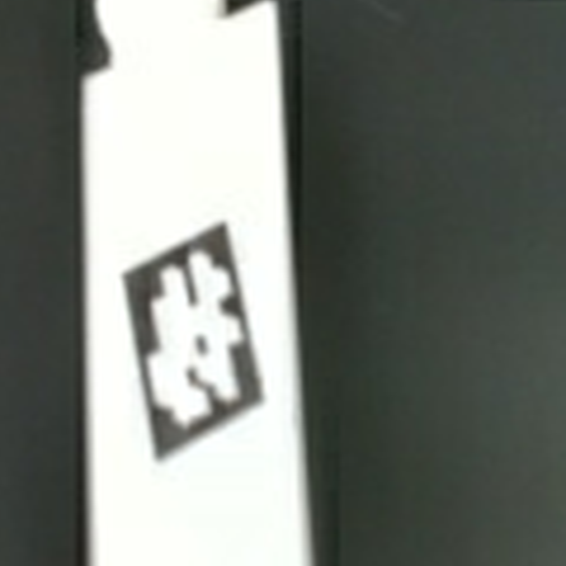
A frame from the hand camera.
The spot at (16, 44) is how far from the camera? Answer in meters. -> From the viewpoint of this photo, the spot at (16, 44) is 0.170 meters away.
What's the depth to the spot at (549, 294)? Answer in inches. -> The camera sees the spot at (549, 294) at a depth of 6.8 inches.
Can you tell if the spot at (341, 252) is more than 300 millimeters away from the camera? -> no
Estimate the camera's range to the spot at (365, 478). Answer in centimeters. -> The spot at (365, 478) lies at roughly 15.8 centimeters from the camera.
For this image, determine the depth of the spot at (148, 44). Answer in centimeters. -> The distance between the lens and the spot at (148, 44) is 14.5 centimeters.
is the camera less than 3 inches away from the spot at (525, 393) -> no
